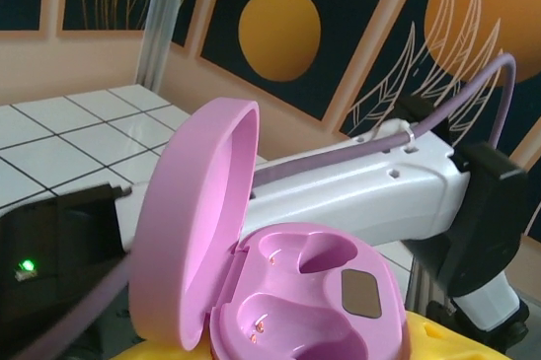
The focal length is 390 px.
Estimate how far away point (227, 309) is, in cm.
7.5
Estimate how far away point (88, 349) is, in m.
0.152
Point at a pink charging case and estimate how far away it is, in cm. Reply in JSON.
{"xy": [298, 300], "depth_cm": 8.1}
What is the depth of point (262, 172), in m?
0.200
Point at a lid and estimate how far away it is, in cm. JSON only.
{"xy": [191, 221], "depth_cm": 6.3}
